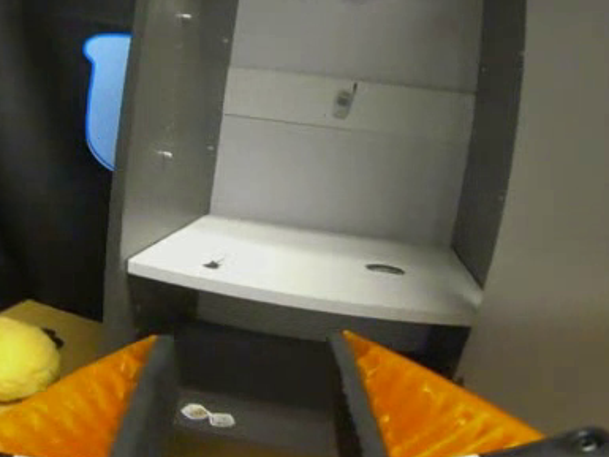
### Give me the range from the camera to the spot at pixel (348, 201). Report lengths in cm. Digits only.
71.0

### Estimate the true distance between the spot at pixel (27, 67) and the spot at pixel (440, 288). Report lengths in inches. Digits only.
32.3

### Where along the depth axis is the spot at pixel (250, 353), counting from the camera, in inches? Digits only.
27.6

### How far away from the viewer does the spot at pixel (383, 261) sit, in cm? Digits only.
60.1

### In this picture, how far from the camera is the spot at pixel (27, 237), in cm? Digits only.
89.6

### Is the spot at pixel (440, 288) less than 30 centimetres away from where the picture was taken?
No.

